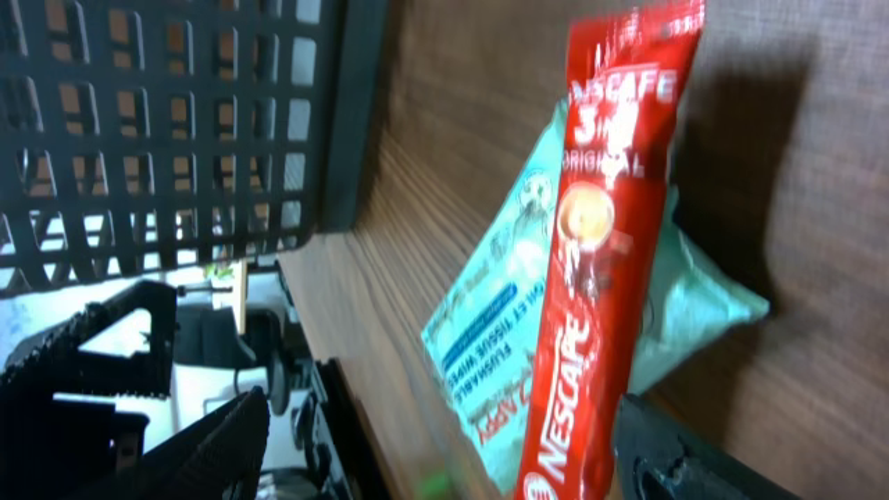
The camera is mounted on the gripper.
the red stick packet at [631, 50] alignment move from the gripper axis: Right 4.5 centimeters, then up 7.0 centimeters.
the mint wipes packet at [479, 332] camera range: 16.1 centimeters.
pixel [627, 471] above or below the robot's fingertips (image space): Below.
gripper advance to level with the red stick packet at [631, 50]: 4.4 centimeters.
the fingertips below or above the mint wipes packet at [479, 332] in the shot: Below.
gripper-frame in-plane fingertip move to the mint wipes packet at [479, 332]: Right 1.4 centimeters, then down 2.3 centimeters.
